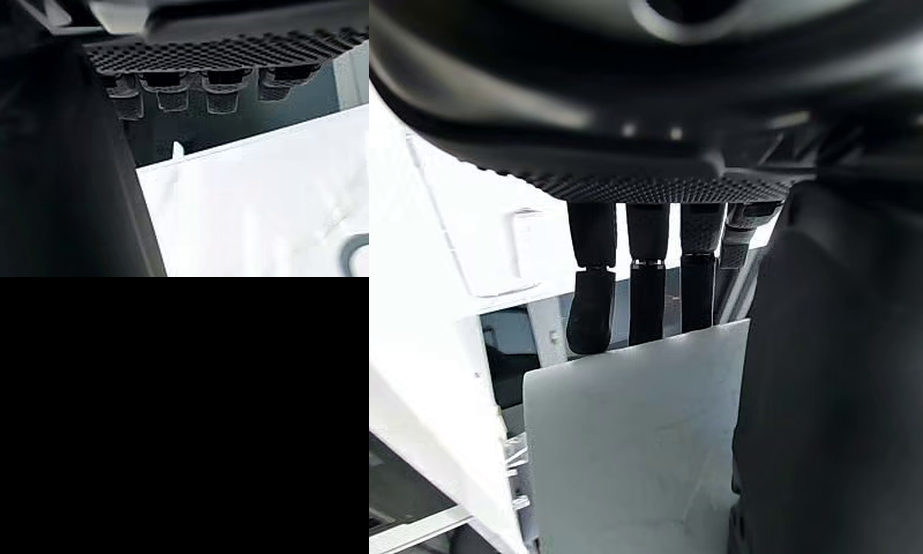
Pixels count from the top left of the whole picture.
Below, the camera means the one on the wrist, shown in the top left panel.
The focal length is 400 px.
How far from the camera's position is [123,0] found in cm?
5.2

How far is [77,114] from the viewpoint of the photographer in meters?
0.059

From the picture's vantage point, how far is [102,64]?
7.7 cm

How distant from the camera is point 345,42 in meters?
0.066

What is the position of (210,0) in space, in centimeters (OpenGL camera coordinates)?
(0.3, 1.7, -5.2)

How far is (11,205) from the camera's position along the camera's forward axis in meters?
0.054

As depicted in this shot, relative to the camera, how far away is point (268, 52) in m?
0.075

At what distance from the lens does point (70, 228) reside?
0.058m

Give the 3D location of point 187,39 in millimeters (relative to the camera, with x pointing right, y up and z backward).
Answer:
(0, 14, -62)

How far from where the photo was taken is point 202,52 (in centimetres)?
7.8

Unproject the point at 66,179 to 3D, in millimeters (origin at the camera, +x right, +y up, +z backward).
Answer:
(-17, -6, -58)

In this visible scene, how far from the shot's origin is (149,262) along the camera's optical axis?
0.070 metres

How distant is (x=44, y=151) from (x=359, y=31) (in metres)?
0.048
